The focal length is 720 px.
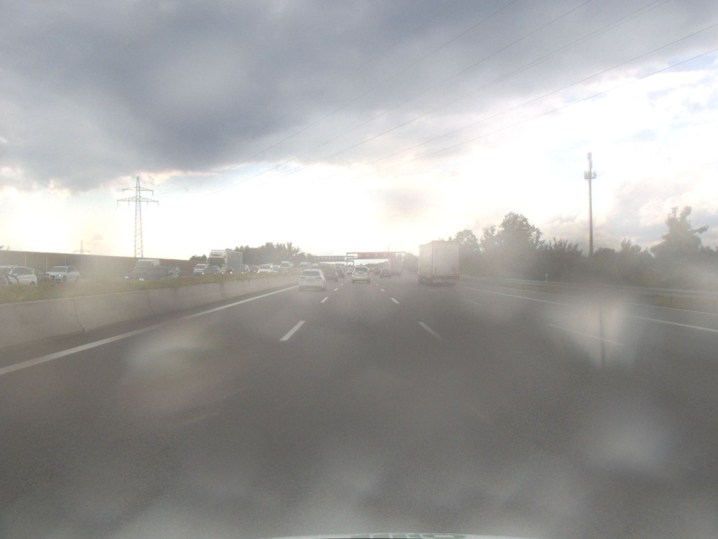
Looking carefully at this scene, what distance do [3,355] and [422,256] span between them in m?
53.8

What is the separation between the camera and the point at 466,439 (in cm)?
659

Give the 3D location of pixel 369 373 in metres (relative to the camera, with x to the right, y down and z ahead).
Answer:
(0.15, 1.46, 10.70)

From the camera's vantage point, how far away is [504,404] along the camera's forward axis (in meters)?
8.35

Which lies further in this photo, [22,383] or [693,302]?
[693,302]

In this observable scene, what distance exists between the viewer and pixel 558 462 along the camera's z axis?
5.88 metres

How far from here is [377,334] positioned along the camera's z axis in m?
17.0

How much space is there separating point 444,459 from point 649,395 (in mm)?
4218

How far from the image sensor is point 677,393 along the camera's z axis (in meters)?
9.02

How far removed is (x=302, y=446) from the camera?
647cm

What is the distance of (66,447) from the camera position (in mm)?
6264

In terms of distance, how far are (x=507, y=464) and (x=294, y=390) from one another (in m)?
4.02

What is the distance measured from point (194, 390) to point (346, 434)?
3.12 meters

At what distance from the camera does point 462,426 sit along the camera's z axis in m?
7.28

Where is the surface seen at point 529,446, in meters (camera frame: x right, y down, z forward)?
(1.51, 1.50, 6.44)

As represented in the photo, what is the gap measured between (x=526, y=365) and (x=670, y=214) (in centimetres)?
4044

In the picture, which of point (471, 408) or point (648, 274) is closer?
point (471, 408)

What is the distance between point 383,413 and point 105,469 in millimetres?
3168

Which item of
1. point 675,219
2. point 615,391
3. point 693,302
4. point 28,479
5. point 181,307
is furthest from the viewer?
point 675,219

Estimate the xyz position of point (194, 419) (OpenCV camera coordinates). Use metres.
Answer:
(-1.68, 1.46, 7.46)

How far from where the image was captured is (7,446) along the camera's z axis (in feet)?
21.1

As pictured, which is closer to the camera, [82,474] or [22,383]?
[82,474]

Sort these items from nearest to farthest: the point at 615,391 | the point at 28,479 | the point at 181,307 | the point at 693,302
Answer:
1. the point at 28,479
2. the point at 615,391
3. the point at 181,307
4. the point at 693,302
